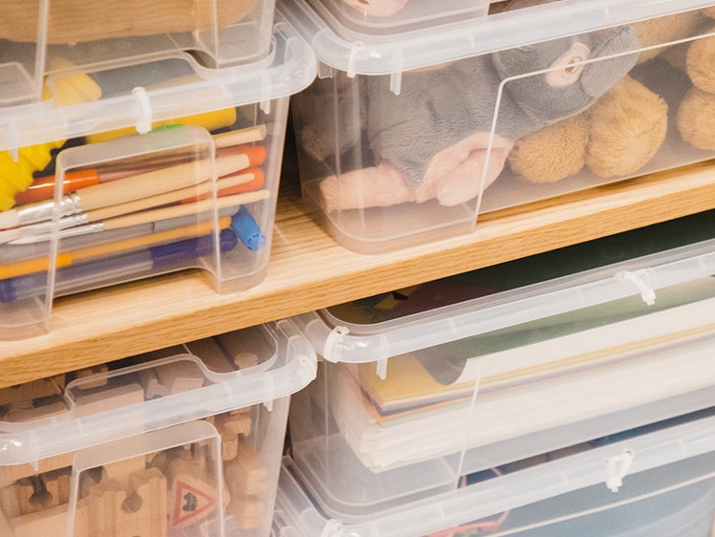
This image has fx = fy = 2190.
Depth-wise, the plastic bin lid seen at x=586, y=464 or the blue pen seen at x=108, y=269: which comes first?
the blue pen
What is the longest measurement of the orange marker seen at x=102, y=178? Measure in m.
0.13m
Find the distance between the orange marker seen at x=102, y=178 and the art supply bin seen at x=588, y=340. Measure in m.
0.34m
